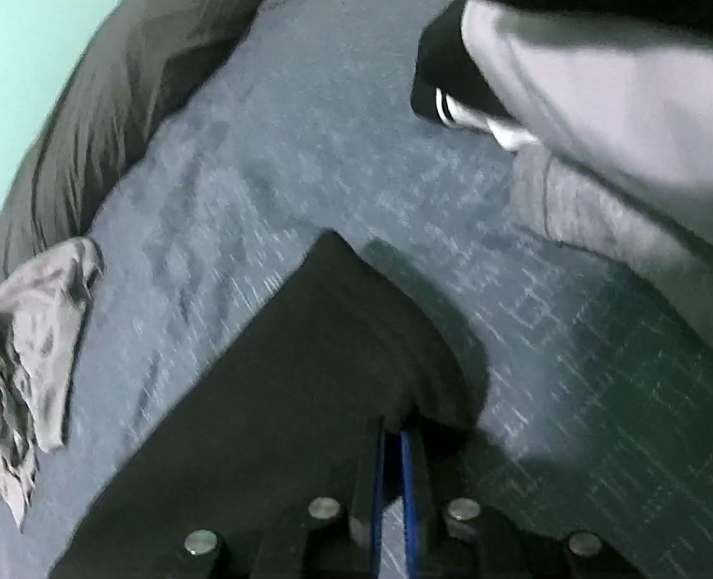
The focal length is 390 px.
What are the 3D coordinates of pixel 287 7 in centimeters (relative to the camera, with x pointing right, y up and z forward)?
(-11.9, 45.1, 50.1)

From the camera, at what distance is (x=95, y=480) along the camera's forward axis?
0.257 meters

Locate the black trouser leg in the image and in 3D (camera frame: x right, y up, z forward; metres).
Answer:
[341,335], at (-0.006, -0.019, 0.159)

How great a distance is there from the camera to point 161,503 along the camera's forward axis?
156 mm

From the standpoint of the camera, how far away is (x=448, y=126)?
193 millimetres

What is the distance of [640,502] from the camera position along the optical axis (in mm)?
76

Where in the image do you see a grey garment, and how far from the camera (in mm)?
(678, 135), 49 mm

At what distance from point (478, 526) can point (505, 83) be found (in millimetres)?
116

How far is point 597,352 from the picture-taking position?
0.106 m

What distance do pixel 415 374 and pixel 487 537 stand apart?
0.072 metres

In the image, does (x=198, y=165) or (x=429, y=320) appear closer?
(x=429, y=320)

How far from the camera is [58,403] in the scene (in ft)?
1.104

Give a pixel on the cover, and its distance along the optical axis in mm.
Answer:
(584,379), 105 mm

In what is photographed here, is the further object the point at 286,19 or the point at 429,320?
the point at 286,19

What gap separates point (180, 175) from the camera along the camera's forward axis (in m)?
0.396

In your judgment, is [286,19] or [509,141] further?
[286,19]

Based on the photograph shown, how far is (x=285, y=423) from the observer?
0.498 ft

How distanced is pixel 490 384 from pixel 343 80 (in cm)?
27.0

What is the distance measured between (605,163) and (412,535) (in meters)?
0.093

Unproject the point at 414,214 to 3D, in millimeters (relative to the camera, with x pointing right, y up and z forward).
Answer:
(27, 36, 183)
